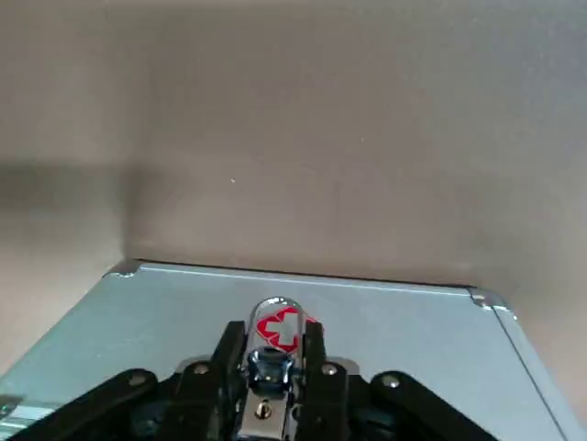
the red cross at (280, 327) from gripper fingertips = 0.4 in
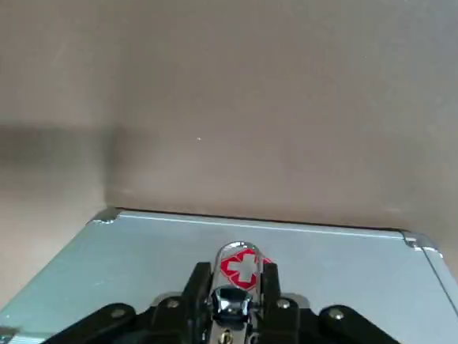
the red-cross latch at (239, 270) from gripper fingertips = 0.3 in
